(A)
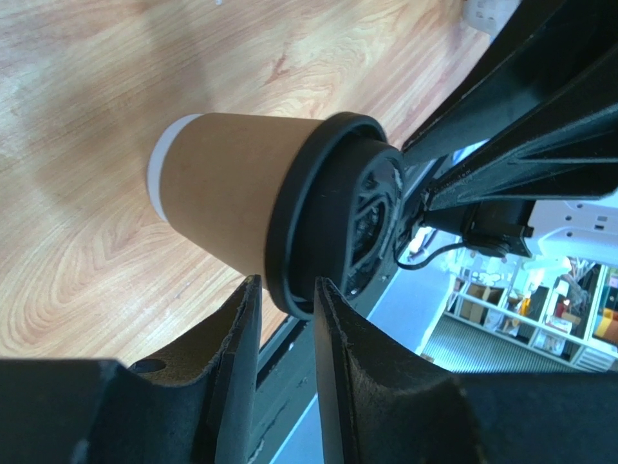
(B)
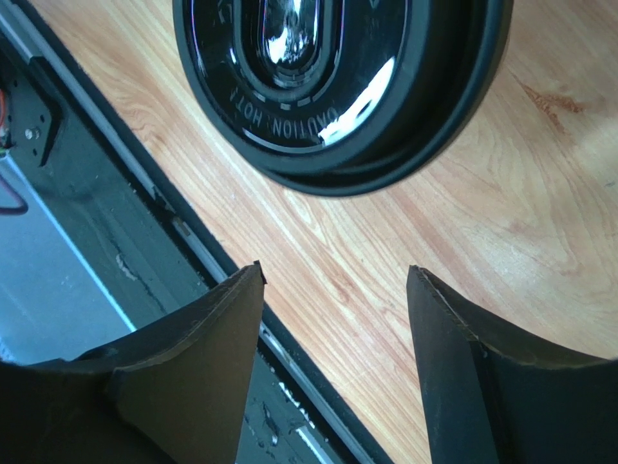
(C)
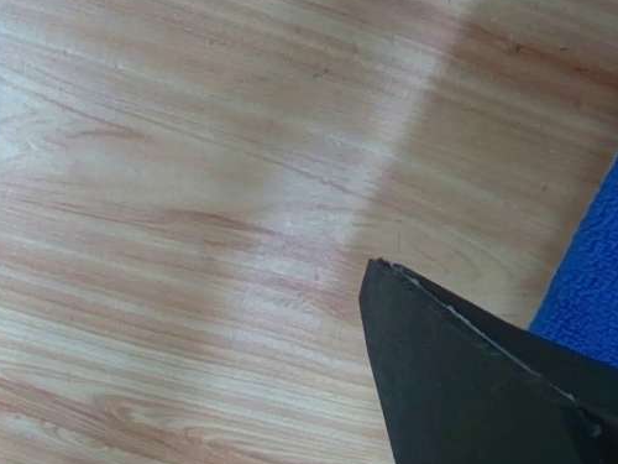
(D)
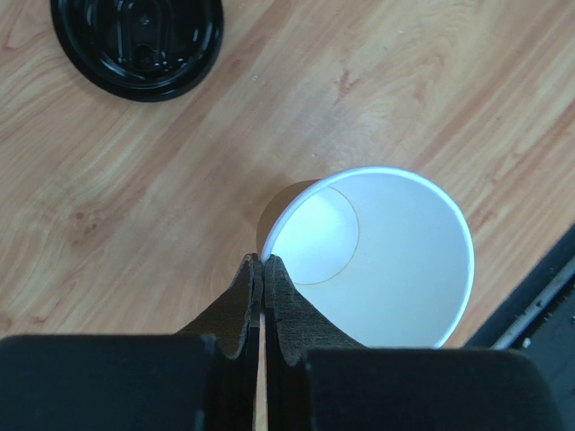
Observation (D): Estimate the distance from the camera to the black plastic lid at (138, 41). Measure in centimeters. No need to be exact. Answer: 22 cm.
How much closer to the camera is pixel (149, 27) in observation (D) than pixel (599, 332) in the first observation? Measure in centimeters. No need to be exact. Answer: 371 cm.
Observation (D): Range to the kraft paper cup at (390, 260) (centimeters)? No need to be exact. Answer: 19 cm.
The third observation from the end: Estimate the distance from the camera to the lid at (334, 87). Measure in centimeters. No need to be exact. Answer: 10 cm.
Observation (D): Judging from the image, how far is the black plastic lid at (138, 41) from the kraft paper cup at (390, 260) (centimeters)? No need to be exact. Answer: 19 cm.
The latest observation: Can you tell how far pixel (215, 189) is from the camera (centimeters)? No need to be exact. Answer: 26 cm.
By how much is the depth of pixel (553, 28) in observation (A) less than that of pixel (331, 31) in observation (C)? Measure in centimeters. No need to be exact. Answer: 12 cm.
